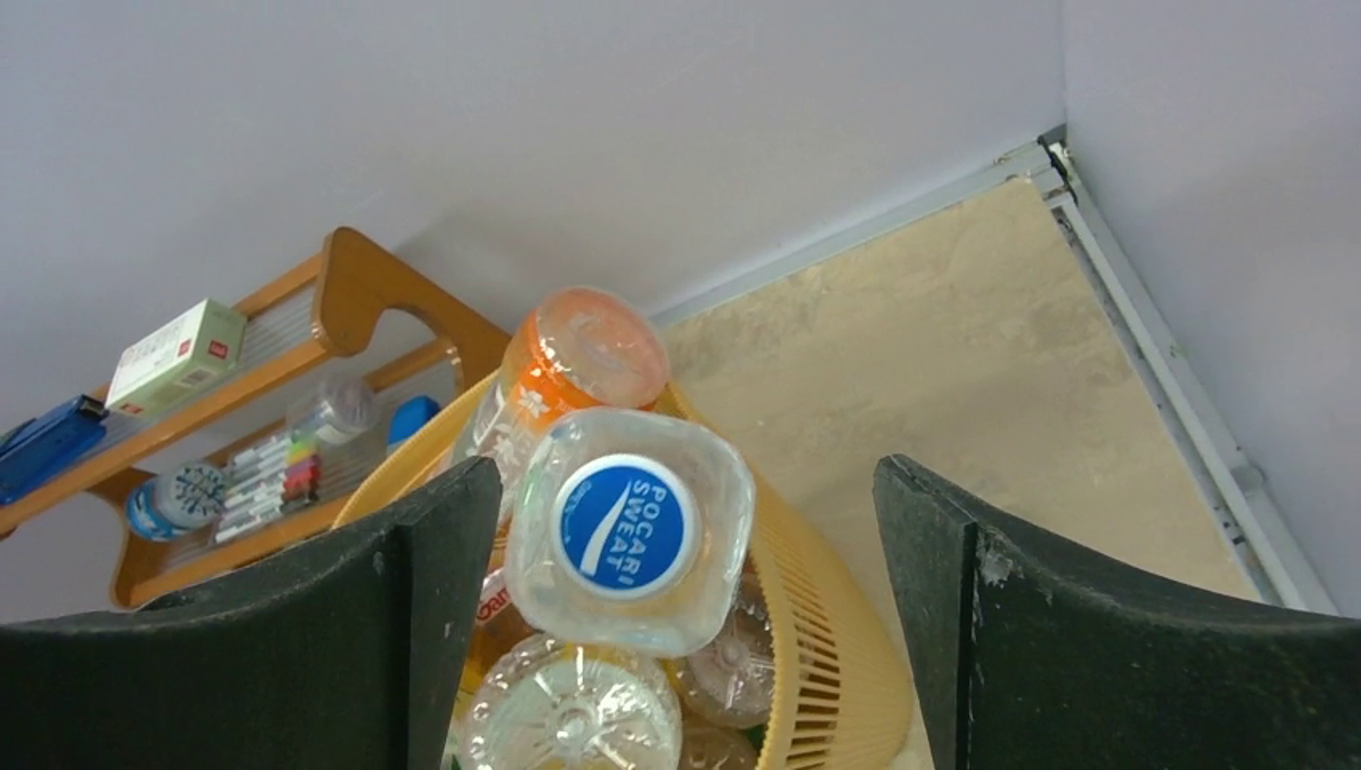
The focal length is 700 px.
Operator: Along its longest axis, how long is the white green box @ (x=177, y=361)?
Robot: 12.4 cm
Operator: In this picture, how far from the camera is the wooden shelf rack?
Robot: 48.9 cm
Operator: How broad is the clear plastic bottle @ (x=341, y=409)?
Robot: 6.5 cm
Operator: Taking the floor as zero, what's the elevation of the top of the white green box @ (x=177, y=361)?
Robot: 32.2 cm
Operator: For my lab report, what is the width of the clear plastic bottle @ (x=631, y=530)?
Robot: 6.3 cm
